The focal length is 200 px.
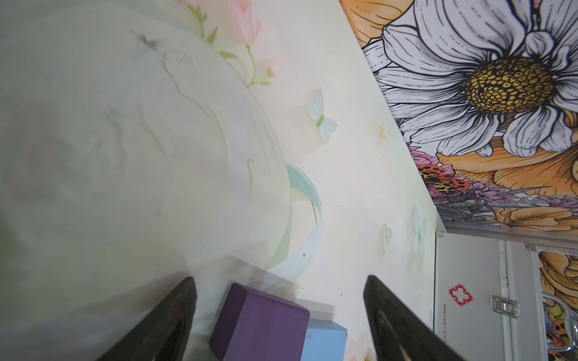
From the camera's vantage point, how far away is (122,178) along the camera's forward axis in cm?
8.1

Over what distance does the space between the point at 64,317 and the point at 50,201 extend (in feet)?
0.122

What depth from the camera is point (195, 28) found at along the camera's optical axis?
0.105 metres

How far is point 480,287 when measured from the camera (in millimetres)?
433

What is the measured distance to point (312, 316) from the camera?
162 millimetres

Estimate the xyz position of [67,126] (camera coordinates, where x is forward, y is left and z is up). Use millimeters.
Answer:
(71, 76, 16)

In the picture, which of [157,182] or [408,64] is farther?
[408,64]

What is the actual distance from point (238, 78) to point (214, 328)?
13.0cm

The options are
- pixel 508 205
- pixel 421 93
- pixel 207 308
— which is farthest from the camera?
pixel 508 205

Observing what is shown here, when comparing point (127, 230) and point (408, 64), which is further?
point (408, 64)

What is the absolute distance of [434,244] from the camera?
50.7cm

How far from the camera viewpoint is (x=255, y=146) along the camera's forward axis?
0.129 meters

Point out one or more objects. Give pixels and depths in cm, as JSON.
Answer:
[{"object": "purple brick", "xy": [260, 321], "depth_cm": 10.7}]

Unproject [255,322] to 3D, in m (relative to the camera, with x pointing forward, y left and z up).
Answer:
(0.105, 0.014, -0.072)

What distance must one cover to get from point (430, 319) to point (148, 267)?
58.6 centimetres

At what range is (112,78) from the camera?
0.263ft

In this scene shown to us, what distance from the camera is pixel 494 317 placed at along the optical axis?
406mm

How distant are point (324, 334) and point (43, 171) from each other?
0.576ft
